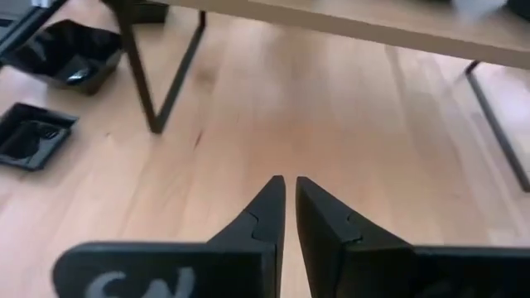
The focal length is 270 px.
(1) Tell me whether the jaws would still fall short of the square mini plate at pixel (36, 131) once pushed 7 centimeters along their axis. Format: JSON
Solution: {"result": true}
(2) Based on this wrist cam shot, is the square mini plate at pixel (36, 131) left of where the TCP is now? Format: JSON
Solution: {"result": true}
